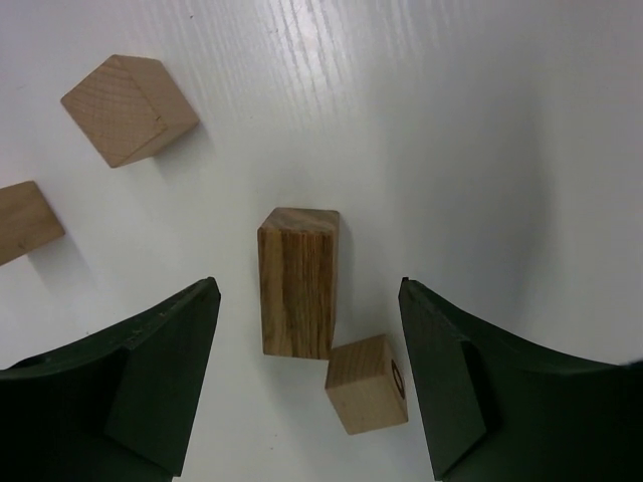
Which way to the cube from the tool tip, left or right? Answer in JSON.
Answer:
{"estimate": "right"}
how much further forward from fingertips to the upright block
Report lengths in centimetres. Answer in JSON.
Answer:
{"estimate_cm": 0.6}
Is the blocks located at the right of the gripper, in this picture? Answer in JSON.
Answer:
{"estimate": false}
Teleop check — nudging the hand 8 centimetres forward, would it still be short of the blocks? Answer in JSON.
Answer:
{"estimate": false}
What's the z-distance of the cube from the camera, in centimetres? Answer in JSON.
Answer:
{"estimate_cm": 16.9}
